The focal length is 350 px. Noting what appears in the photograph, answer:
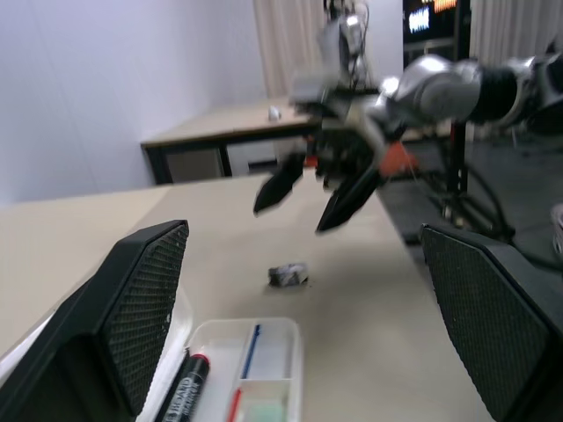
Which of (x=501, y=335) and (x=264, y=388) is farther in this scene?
(x=264, y=388)

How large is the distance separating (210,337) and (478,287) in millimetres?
257

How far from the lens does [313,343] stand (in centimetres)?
27.6

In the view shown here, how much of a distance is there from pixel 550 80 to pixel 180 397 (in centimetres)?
42.3

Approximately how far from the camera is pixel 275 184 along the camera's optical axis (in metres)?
0.35

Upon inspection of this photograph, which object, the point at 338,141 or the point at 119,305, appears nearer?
the point at 119,305

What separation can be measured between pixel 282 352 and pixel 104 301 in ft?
0.75

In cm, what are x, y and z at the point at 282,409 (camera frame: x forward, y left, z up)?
(22.0, -0.2, -12.5)

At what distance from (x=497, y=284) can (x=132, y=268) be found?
0.239ft

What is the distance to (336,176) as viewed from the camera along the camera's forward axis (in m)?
0.34

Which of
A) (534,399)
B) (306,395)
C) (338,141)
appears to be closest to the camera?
(534,399)

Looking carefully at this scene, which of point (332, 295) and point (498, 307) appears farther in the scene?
point (332, 295)

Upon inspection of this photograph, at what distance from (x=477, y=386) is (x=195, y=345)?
0.802ft

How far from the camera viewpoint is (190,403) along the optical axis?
0.730 feet

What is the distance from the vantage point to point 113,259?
0.235ft

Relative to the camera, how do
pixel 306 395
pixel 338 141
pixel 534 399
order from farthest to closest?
1. pixel 338 141
2. pixel 306 395
3. pixel 534 399

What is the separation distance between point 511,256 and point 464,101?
1.033 feet

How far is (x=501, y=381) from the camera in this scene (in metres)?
0.07

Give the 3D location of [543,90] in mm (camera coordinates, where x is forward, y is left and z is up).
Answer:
(334, -257, 121)

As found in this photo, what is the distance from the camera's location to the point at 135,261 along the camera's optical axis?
7.1cm

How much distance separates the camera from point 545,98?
1.093 feet

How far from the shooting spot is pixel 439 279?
0.308 ft

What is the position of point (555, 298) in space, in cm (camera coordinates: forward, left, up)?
(6.2, -4.9, -1.5)
